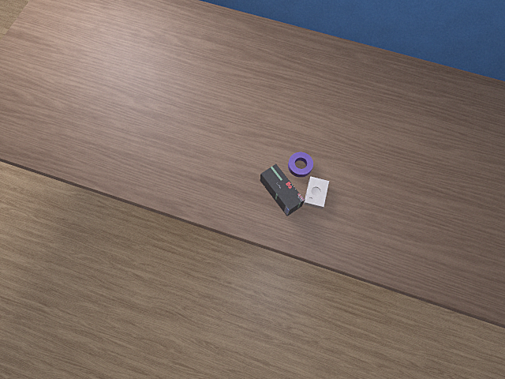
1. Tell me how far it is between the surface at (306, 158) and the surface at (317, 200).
4.6in
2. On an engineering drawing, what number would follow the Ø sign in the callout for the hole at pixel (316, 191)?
1.0in
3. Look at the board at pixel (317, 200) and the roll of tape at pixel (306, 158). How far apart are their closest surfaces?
0.4in
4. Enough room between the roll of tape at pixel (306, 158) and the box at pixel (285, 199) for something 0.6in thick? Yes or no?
yes
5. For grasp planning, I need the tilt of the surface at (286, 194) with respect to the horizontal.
0 degrees
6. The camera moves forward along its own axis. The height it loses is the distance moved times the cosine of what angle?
20 degrees
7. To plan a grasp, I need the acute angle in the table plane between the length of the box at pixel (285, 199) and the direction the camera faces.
37 degrees
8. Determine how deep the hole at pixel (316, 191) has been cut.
0.2in
